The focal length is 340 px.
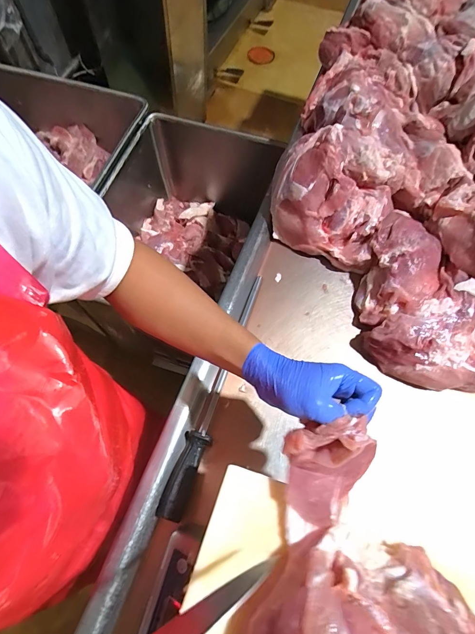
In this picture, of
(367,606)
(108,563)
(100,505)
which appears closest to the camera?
(367,606)

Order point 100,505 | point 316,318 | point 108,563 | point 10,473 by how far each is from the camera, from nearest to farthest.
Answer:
point 10,473 → point 100,505 → point 108,563 → point 316,318

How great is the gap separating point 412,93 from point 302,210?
417 mm

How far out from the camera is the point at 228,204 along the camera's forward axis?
4.170 feet

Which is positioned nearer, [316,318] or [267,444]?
[267,444]

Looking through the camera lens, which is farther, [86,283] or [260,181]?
[260,181]

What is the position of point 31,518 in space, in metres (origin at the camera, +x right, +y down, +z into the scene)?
(-0.157, 0.154, 0.260)

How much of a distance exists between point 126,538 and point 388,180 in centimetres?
71.0

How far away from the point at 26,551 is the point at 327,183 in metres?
0.609

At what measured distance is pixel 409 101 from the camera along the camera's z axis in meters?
0.727

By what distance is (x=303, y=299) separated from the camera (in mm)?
616

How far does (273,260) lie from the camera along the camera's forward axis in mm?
651

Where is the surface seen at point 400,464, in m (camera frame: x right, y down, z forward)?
(0.276, 0.249, 0.552)

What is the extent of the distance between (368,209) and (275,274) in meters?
0.197

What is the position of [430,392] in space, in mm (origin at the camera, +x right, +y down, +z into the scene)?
(329, 129, 559)

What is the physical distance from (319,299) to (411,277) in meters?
0.156

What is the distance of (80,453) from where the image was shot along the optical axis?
29.3 centimetres

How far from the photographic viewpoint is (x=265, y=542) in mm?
346

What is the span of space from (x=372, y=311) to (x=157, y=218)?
2.888ft

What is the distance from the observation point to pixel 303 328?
0.602 meters

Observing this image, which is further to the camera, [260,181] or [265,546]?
[260,181]

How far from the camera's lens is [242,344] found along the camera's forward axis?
14.49 inches

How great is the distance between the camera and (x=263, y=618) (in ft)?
0.939
